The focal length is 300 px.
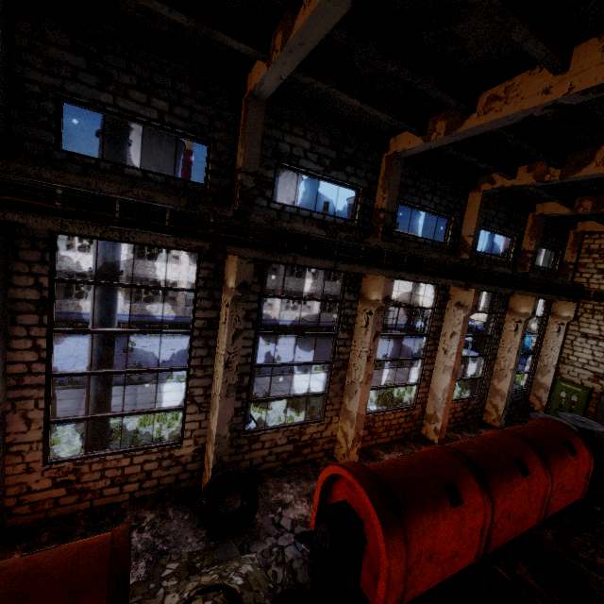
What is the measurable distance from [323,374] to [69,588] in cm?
1669

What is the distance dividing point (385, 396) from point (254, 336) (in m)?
11.4

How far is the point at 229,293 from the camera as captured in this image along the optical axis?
7.18m

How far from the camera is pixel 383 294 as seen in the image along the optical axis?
29.8ft

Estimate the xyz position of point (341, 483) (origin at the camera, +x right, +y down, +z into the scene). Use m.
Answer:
(0.91, 4.21, 7.00)

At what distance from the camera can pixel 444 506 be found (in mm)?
6543

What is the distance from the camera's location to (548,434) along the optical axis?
389 inches

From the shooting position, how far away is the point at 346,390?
1023cm

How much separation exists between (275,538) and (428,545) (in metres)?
3.41

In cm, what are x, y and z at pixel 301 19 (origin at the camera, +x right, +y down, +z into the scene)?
(-1, -435, 465)

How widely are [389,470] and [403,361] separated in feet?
59.6

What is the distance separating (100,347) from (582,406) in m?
20.7

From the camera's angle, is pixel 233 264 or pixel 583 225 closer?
pixel 233 264

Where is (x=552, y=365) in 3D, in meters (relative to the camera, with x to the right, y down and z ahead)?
(13.44, 3.42, 16.20)

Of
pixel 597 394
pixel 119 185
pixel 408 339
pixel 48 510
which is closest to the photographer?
pixel 119 185

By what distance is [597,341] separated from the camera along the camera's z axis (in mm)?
14984

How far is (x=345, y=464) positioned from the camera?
670 cm

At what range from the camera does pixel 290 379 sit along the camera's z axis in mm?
18094

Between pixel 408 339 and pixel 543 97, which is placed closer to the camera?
pixel 543 97

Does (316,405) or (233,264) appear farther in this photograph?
(316,405)

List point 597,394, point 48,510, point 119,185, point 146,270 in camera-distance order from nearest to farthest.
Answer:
point 119,185 < point 48,510 < point 597,394 < point 146,270

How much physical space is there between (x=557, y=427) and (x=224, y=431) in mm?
11193

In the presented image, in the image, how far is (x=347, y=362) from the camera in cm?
1021
